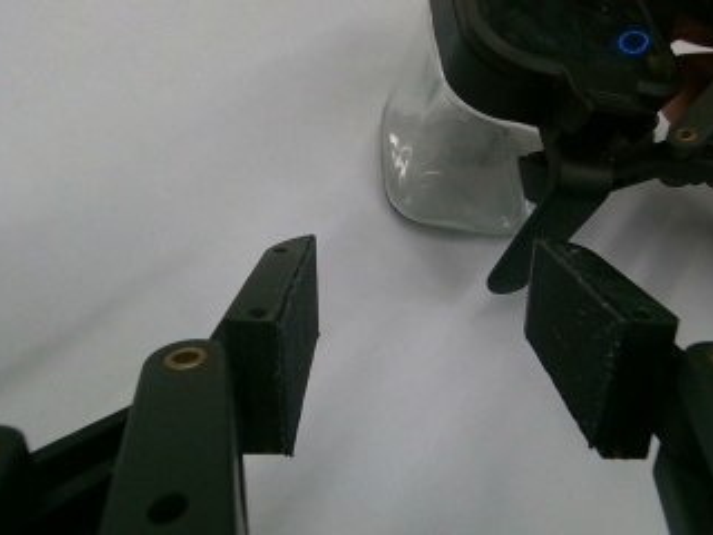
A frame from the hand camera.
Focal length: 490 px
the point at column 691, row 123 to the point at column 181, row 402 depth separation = 8.6 cm
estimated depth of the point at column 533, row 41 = 13.8 cm
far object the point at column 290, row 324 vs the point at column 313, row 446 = the point at column 313, row 446
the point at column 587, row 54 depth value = 13.8 cm
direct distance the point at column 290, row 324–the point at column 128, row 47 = 18.7 cm
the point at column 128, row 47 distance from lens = 21.1 cm
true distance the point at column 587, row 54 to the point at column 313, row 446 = 14.4 cm
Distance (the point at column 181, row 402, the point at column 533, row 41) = 13.4 cm
